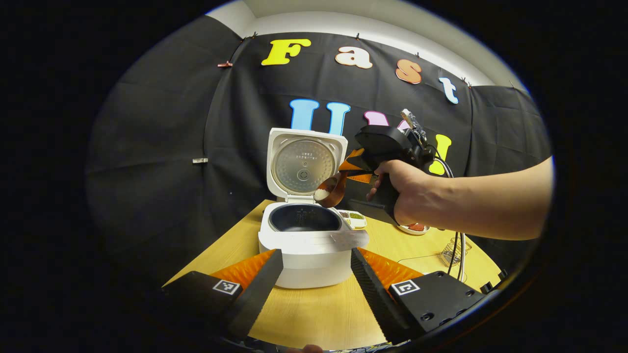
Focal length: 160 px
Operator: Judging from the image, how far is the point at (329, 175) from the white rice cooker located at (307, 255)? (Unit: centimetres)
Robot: 32.1 cm
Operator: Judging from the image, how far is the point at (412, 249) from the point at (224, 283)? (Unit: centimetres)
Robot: 63.3 cm
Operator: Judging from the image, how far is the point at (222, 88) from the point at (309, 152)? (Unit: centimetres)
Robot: 80.6 cm
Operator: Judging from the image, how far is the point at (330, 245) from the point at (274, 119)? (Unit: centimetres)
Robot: 76.6 cm
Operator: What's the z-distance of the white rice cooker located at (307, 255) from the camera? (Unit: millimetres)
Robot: 241 mm
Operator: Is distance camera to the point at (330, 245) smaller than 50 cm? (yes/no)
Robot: Yes
